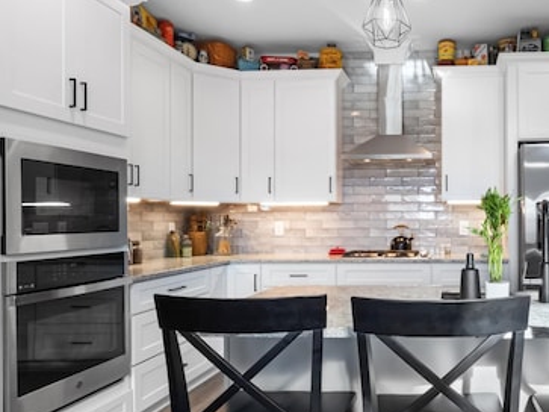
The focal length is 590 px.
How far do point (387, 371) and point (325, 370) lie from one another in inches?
8.1

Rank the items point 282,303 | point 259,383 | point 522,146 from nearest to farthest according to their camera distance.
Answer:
point 282,303 < point 259,383 < point 522,146

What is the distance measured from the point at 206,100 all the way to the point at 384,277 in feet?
6.80

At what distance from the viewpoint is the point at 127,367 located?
3.21 metres

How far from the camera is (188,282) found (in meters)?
4.08

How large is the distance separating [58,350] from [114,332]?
1.47 feet

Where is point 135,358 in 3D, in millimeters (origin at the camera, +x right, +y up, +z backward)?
(-785, -862, -3361)

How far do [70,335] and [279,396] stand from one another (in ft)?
4.25

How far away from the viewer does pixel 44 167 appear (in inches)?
101

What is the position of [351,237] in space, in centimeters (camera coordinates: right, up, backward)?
(70, -28, -533)

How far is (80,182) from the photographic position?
2.82 metres

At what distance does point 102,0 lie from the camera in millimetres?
3097

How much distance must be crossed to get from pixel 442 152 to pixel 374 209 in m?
0.80

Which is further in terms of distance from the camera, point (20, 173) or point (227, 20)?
point (227, 20)

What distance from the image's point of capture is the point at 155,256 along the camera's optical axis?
474 centimetres

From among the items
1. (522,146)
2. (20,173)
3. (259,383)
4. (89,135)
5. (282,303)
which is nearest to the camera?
(282,303)

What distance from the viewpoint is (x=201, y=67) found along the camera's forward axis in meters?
4.91

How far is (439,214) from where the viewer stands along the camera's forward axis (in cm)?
520

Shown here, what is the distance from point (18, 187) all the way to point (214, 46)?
2988mm

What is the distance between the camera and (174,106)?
4599mm

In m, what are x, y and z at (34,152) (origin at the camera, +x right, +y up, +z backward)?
(-1.00, 0.22, -2.51)

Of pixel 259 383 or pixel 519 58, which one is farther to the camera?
pixel 519 58

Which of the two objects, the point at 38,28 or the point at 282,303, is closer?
the point at 282,303
